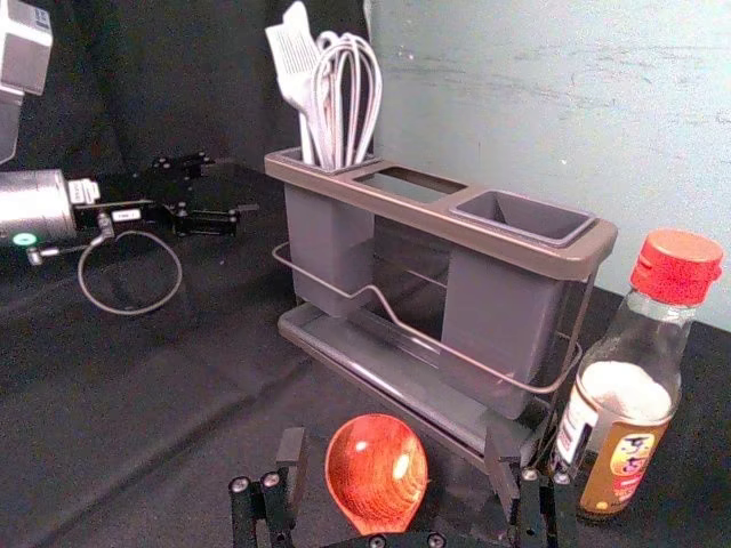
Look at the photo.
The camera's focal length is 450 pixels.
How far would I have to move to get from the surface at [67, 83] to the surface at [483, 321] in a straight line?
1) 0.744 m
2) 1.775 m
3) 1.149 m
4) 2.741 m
1) 0.744 m
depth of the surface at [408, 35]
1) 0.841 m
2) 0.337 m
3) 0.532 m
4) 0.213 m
1) 0.841 m
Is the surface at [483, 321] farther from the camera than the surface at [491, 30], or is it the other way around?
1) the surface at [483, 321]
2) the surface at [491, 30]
2) the surface at [491, 30]
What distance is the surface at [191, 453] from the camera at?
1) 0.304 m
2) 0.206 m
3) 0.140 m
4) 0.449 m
1) 0.304 m
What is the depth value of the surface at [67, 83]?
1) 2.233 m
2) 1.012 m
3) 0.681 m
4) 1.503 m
3) 0.681 m
